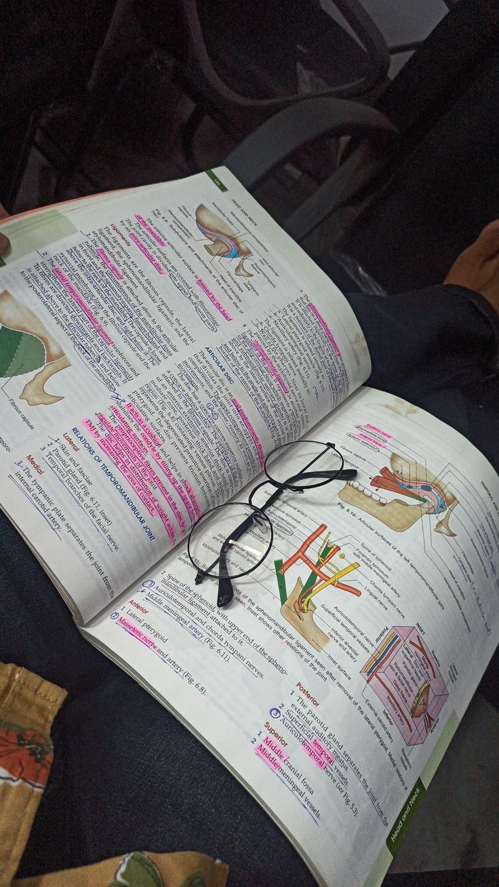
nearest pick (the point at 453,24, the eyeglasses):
eyeglasses
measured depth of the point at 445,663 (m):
0.396
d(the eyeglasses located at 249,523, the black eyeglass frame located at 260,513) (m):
0.011
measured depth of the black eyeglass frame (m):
0.417
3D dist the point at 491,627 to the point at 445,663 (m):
0.057
